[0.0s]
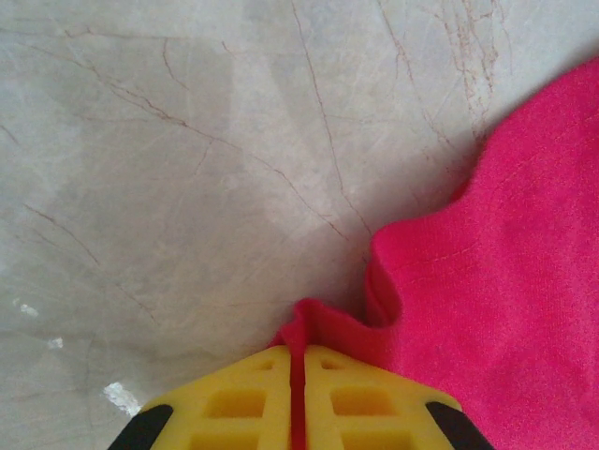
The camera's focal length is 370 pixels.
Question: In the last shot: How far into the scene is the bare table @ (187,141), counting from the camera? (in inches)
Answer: 2.8 inches

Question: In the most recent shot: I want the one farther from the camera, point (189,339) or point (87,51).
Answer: point (189,339)

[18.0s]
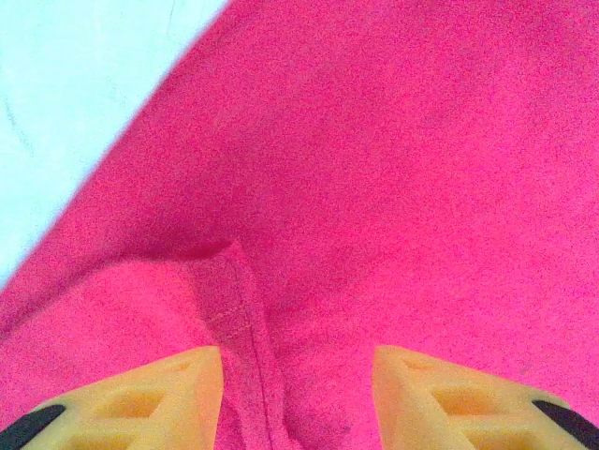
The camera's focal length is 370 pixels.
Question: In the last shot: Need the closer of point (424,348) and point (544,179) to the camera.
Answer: point (544,179)

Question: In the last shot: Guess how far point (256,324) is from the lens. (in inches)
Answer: 5.0 inches

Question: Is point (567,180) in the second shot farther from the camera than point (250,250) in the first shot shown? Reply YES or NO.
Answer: YES

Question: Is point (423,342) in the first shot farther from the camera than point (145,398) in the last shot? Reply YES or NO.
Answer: YES

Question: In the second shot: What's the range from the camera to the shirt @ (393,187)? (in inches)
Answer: 4.6 inches

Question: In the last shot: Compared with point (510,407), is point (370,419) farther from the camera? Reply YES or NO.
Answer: YES

